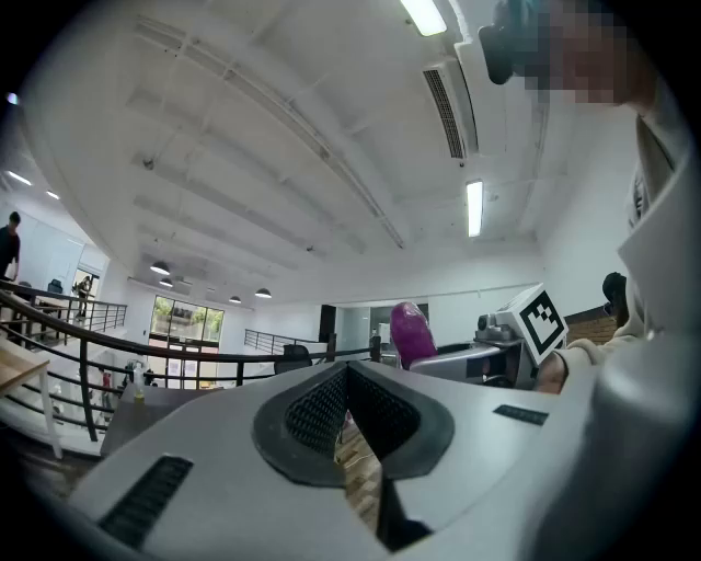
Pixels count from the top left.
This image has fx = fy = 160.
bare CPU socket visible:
no
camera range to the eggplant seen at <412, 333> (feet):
0.6
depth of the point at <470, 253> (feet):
10.1
